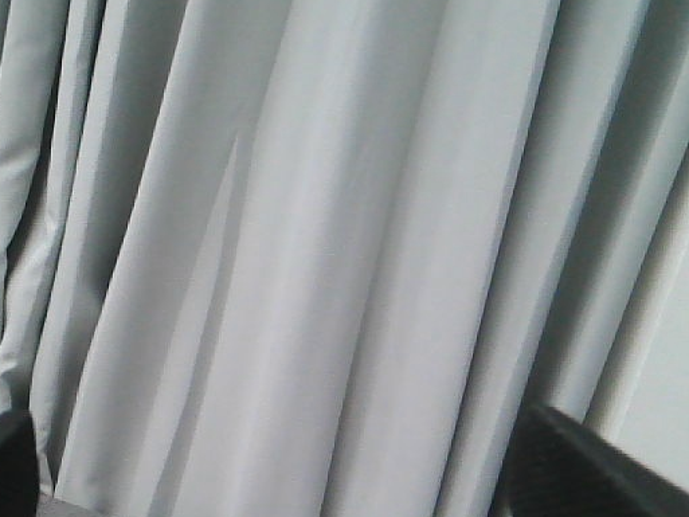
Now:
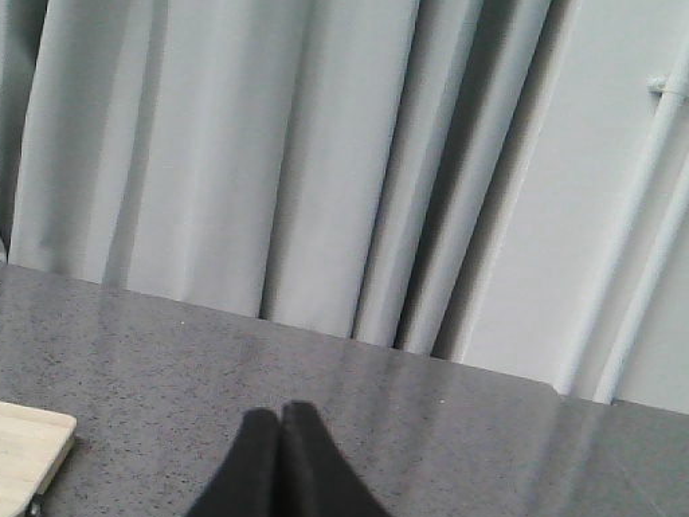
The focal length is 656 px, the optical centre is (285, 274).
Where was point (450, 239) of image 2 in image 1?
out of view
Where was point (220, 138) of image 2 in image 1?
[278, 393]
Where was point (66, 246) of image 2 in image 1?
[112, 482]
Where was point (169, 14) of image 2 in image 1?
[236, 262]
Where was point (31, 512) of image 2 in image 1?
out of view
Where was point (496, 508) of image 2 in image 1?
out of view
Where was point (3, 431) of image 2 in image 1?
out of view
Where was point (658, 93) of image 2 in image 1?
out of view
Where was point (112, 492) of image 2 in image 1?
out of view
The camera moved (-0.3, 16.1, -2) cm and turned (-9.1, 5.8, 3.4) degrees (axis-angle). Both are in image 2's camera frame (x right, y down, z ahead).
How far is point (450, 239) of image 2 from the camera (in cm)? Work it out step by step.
Match in image 1: out of view, so can't triangulate
Depth by eye: about 74.0 cm
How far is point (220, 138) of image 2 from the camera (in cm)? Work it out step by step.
Match in image 1: (278, 393)
Lens distortion: small
With the camera's turn undone = (278, 393) rotated by (9.1, -5.8, -3.4) degrees = (216, 290)
Shift in y = 290 - 138 = 152 px
Pixels from centre = 290 - 274 = 16 px
Depth = (focal length * move down - pixels from centre * move ahead) / shift = (656 * 16.1 - 16 * (-2)) / 152 = (10561.6 - (-32)) / 152 = 10593.6 / 152 = 69.7 cm
